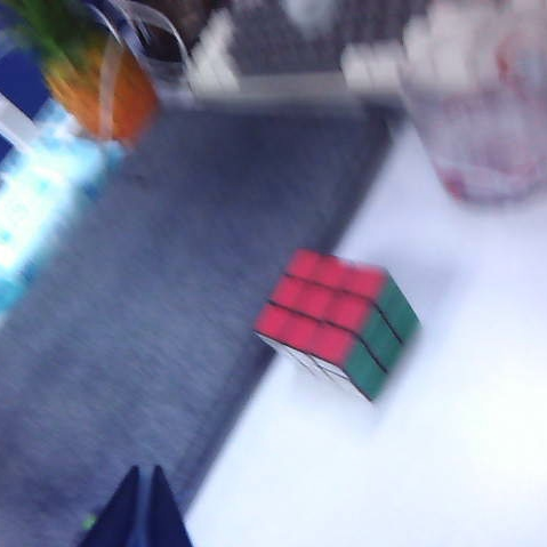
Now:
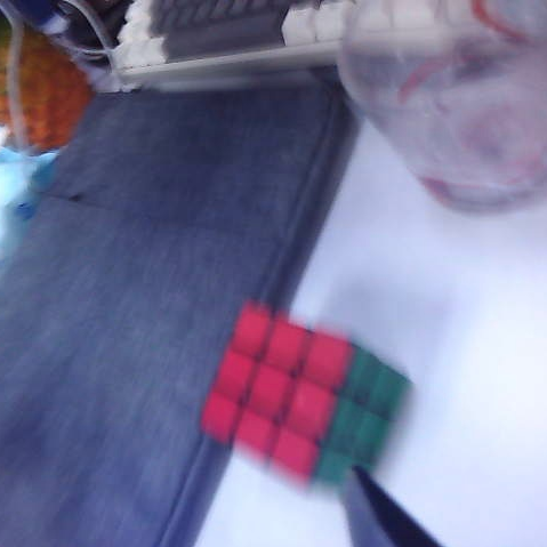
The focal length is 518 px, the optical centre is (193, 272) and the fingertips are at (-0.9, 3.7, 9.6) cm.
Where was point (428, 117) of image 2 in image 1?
[459, 128]
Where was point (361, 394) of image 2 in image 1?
[387, 314]
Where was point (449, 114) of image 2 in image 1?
[474, 130]
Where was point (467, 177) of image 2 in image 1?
[482, 176]
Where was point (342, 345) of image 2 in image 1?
[378, 275]
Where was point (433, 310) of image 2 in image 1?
[443, 275]
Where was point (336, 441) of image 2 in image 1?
[366, 340]
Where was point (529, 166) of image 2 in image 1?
[527, 171]
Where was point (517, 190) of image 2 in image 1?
[517, 190]
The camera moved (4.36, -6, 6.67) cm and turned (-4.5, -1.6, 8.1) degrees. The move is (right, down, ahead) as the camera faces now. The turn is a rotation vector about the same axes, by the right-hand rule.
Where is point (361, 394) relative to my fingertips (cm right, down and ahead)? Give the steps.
Same point in image 1: (387, 314)
Lens distortion: small
With the camera's turn undone = (387, 314) rotated by (4.5, 1.6, -8.1) degrees = (405, 245)
Shift in y = 245 − 394 = -149 px
Pixels from centre = 245 − 272 = -27 px
Depth = (focal length × move down − pixels from centre × move ahead) / shift = (518 × (-6) − (-27) × 6.67) / (-149) = (-3108 − (-180.09)) / (-149) = -2927.91 / (-149) = 19.7 cm
Right of the camera = (x − centre x) × depth / focal length = (361 − 193) × 19.7 / 518 = 6.4 cm
Down from the camera = (y − centre y) × depth / focal length = (394 − 272) × 19.7 / 518 = 4.6 cm
Offset = (right, down, depth) − fingertips = (6.4, 4.6, 19.7) − (-0.9, 3.7, 9.6) = (7.3, 0.9, 10.1) cm
If I closed now, would that point be between the fingertips? no
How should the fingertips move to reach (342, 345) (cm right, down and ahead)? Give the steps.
Same point in image 1: (378, 275)
Lens distortion: small
With the camera's turn undone = (378, 275) rotated by (4.5, 1.6, -8.1) degrees = (391, 207)
Shift in y = 207 − 345 = -138 px
Pixels from centre = 207 − 272 = -65 px
Depth = (focal length × move down − pixels from centre × move ahead) / shift = (518 × (-6) − (-65) × 6.67) / (-138) = (-3108 − (-433.55)) / (-138) = -2674.45 / (-138) = 19.4 cm
Right of the camera = (x − centre x) × depth / focal length = (342 − 193) × 19.4 / 518 = 5.6 cm
Down from the camera = (y − centre y) × depth / focal length = (345 − 272) × 19.4 / 518 = 2.7 cm
Offset = (right, down, depth) − fingertips = (5.6, 2.7, 19.4) − (-0.9, 3.7, 9.6) = (6.5, -1.0, 9.8) cm
If I closed now, would that point be between the fingertips? no
